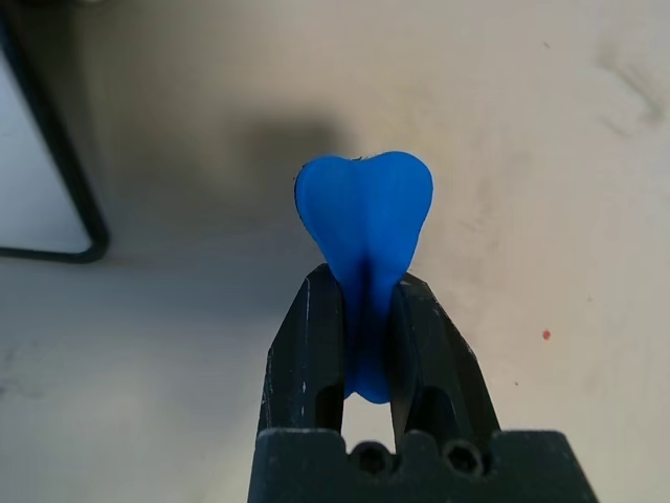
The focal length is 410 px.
As the crow flies, the point at 343,29 to the eraser at 363,204 is 76 mm.
From where the picture was taken, the eraser at 363,204 is about 96 mm away.
Relative to the camera, the point at 503,268 sits at a depth of 152 mm.
Of the point at 343,29 and the point at 401,269, the one with the larger depth is the point at 343,29.
Measured in 3D, the distance from the point at 503,268 to the point at 563,364 is 46 mm.
Between the point at 563,305 and the point at 409,234, the greater distance from the camera belongs to the point at 563,305.
Measured from the camera, the point at 563,364 is 158 mm away.
